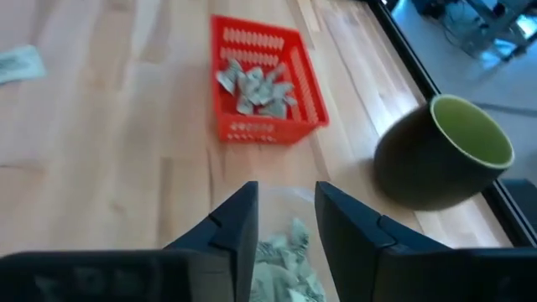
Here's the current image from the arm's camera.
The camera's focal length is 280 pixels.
Work out the vector from the gripper's fingertips to the dark green round cup, giving x, y, z in cm along the camera axes x right, y down, z forward.
Answer: (14.1, -1.7, 12.3)
